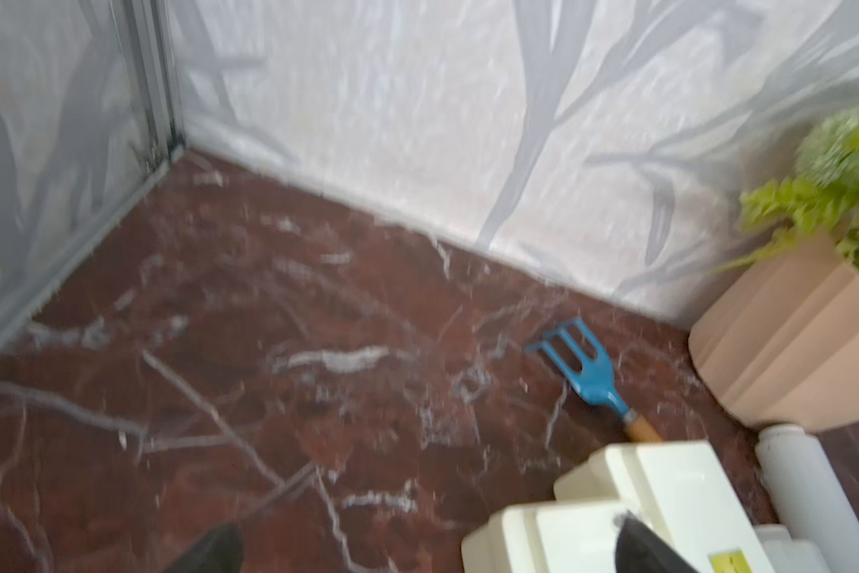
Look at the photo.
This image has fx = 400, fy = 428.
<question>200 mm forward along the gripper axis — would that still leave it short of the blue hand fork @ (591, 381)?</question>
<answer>yes</answer>
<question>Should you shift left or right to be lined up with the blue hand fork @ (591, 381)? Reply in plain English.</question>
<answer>It's right for the blue hand fork @ (591, 381).</answer>
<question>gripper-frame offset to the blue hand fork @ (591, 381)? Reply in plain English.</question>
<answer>You'd move 167 mm to the right, 147 mm down and 267 mm forward.</answer>
